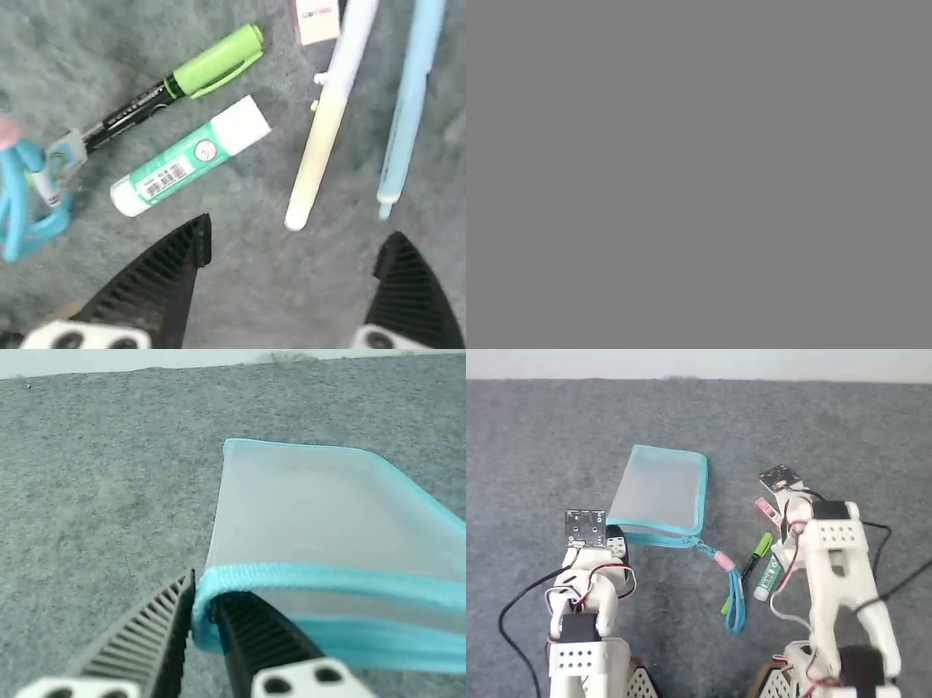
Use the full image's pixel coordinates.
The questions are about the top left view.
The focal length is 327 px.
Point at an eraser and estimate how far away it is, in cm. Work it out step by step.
Position in the image: (316, 14)
Edges: (297, 23), (339, 20)
Size in pixels = sqrt((339 - 297)**2 + (23 - 20)**2) = 42 px
Physical size ~ 1.7 cm
Depth = focal length * physical size / size in pixels = 327 * 1.7 / 42 = 13.2 cm
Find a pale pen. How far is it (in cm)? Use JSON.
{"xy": [324, 131], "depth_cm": 15.9}
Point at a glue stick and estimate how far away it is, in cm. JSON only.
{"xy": [191, 158], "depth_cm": 15.1}
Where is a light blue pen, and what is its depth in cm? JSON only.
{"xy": [407, 102], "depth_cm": 15.6}
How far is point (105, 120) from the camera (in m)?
0.16
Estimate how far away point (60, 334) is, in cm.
7.1
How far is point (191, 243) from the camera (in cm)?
11.6
